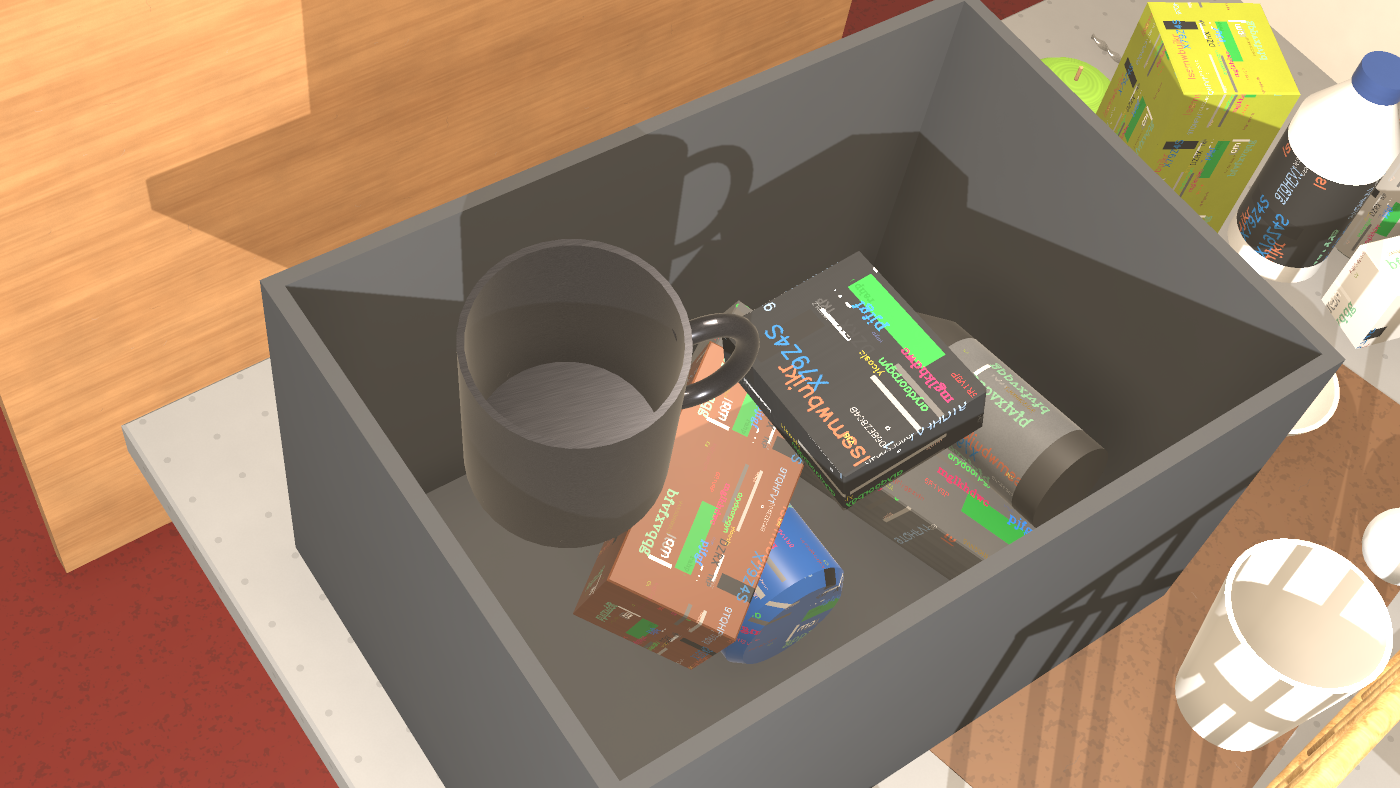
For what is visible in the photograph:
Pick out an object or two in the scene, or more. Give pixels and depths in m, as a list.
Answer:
- cup (1291, 632): 0.857 m

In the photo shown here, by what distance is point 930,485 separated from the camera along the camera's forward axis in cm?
85.0

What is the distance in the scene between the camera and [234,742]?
4.674 feet

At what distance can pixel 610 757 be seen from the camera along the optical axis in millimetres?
808

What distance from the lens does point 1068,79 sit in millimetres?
1014

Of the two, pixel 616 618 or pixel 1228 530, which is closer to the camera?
pixel 616 618

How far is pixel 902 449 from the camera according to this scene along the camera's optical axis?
27.91 inches

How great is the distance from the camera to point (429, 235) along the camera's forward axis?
0.71m

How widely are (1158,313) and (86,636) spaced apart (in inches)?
40.62

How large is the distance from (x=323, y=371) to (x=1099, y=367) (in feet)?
1.33

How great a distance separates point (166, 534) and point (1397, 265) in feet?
3.49

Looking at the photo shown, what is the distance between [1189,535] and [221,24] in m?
0.71

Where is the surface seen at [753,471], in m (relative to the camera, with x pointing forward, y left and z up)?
(0.754, -0.024, -0.035)

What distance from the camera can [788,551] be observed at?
803 mm

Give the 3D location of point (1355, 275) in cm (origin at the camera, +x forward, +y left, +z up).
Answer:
(100.8, -39.4, 7.1)

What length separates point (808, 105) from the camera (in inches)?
31.92

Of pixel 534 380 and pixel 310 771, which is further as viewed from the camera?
pixel 310 771
